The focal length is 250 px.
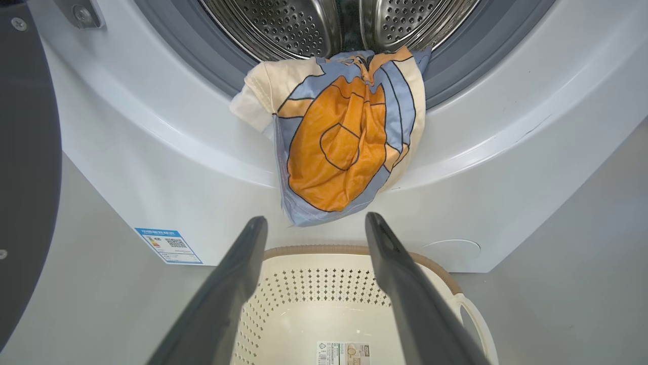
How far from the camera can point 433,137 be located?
0.257 m

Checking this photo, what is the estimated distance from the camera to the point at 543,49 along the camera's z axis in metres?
0.195

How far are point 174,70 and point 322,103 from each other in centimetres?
13.3

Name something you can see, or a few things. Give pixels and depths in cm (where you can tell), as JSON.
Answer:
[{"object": "grey gasket", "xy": [203, 56], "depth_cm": 20.3}, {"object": "washing machine door", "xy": [23, 152]}, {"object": "blue energy sticker", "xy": [168, 246], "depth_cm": 38.4}, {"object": "steel drum", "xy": [283, 25], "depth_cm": 49.5}]

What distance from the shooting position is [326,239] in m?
0.364

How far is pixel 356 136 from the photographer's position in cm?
20.7

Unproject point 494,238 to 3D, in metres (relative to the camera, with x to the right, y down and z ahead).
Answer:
(0.255, 0.092, 0.362)

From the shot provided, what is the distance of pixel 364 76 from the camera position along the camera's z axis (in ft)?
0.767

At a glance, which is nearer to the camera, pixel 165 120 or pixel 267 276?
pixel 165 120

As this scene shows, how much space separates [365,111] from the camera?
0.205m

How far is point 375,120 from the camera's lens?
8.27 inches

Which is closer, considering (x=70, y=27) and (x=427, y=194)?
(x=70, y=27)

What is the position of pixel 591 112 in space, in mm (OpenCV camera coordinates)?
(243, -57, 212)

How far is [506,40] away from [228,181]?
0.291 m

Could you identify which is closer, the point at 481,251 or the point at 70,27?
the point at 70,27

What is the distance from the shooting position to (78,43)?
0.629 ft

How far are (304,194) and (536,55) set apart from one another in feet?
0.745

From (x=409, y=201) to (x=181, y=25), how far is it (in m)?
0.283
